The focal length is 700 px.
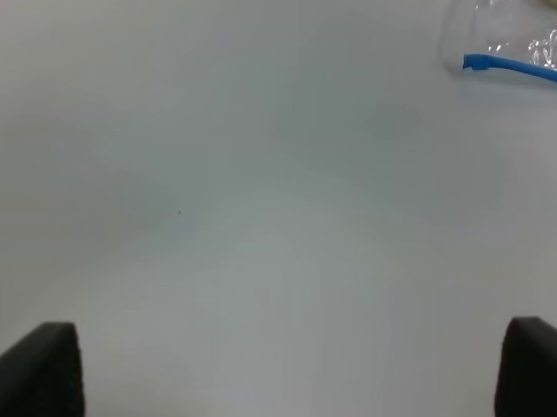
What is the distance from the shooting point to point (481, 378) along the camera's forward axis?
0.398m

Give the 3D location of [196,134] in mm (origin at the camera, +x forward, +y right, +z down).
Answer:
(462, -55, -49)

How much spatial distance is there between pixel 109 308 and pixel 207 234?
0.240 feet

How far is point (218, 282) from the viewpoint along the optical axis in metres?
0.419

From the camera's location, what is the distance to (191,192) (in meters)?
0.446

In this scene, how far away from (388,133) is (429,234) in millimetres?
76

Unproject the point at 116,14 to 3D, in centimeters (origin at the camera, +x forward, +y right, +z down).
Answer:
(49.3, -11.4, -13.7)

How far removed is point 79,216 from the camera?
0.435 meters

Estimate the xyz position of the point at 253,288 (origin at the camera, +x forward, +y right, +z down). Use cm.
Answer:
(41.8, -1.5, 4.8)

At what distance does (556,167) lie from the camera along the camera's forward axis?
46.6cm

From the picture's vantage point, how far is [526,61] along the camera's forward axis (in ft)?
1.632

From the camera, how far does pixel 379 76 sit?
0.486 m

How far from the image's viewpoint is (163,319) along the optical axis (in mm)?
406

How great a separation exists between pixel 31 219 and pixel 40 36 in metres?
0.137

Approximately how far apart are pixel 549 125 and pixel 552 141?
1.3 centimetres

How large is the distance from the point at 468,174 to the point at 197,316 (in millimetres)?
200

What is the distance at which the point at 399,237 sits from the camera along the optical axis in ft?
1.439

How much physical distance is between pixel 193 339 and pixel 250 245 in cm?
6.8
